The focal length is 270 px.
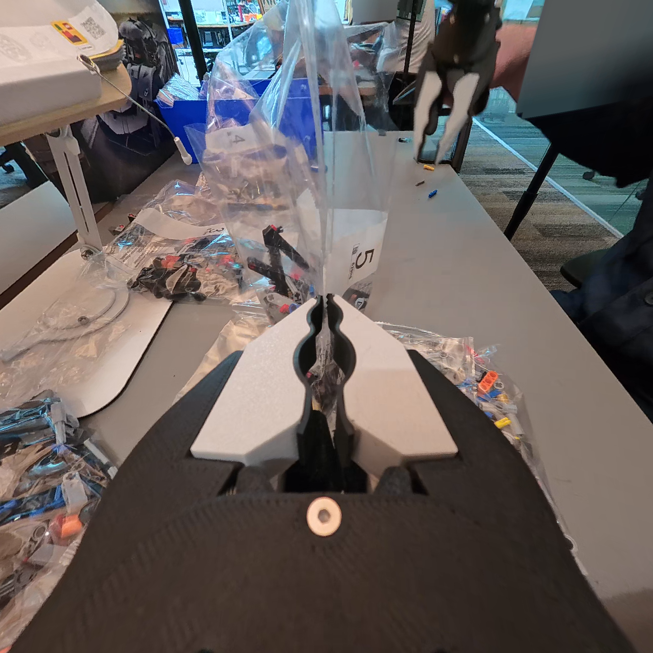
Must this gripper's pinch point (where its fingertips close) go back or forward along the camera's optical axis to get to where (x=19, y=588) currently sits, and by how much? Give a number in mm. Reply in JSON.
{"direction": "back", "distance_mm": 22}

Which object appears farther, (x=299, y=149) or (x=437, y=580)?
(x=299, y=149)

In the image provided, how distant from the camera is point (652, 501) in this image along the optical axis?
171 mm

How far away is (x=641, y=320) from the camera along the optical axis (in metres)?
0.27

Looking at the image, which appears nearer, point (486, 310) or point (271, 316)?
point (271, 316)

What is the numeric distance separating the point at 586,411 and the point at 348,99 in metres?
0.27

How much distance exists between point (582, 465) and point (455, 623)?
0.22 metres

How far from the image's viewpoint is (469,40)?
1.106 feet

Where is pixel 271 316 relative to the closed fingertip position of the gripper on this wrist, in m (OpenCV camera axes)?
(-0.042, 0.008, 0.057)

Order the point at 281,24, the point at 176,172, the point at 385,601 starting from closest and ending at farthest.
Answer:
the point at 385,601
the point at 281,24
the point at 176,172

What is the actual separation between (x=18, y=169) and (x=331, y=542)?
375.5 cm

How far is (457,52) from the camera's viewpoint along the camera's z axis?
0.35 meters

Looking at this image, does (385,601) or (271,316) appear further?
(271,316)

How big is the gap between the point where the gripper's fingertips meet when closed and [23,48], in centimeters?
26.6

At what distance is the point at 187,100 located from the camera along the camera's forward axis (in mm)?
479

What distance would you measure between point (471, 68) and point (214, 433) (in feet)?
1.63

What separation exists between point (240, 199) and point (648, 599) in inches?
12.06

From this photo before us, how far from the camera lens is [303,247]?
5.76 inches

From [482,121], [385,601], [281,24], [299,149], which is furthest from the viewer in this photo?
[482,121]

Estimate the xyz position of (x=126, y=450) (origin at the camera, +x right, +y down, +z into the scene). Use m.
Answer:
(-0.140, 0.087, 0.192)

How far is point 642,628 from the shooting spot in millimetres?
135

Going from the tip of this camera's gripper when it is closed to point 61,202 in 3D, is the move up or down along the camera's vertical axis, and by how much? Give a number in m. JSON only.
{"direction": "up", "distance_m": 0.186}

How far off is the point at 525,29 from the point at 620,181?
25.2 centimetres

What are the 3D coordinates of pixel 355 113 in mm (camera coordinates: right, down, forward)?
(13, -93, 119)

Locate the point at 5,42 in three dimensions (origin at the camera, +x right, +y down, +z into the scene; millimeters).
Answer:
(-206, -183, 176)

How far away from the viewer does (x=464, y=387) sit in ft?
0.70

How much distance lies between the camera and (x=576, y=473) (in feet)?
0.59
